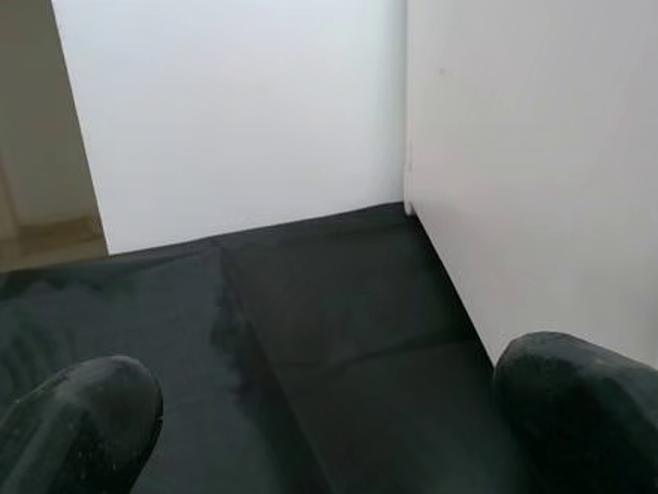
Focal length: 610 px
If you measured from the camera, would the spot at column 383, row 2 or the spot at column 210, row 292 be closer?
The spot at column 210, row 292
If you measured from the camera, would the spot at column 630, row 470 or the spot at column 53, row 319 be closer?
The spot at column 630, row 470
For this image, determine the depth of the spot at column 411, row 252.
About 0.489 meters
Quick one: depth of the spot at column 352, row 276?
About 0.454 meters
